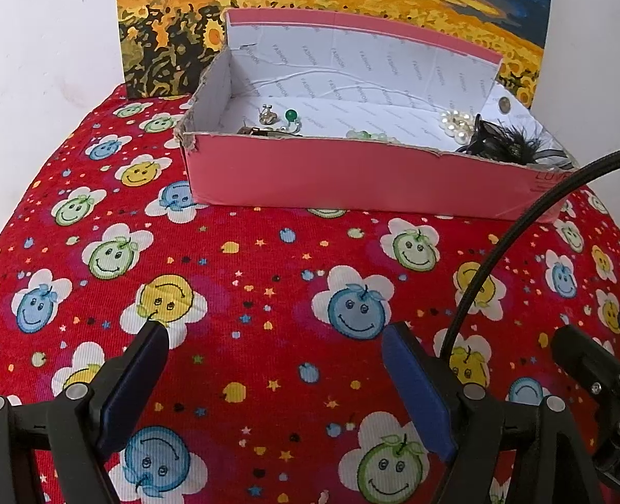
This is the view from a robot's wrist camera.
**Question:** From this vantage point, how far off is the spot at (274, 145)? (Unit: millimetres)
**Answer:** 148

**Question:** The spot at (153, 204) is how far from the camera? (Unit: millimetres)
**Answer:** 175

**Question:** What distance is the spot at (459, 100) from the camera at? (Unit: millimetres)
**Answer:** 293

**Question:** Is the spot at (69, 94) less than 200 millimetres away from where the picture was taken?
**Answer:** No.

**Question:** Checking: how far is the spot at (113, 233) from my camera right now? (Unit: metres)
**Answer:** 0.157

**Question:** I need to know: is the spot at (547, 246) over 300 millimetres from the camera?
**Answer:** No.

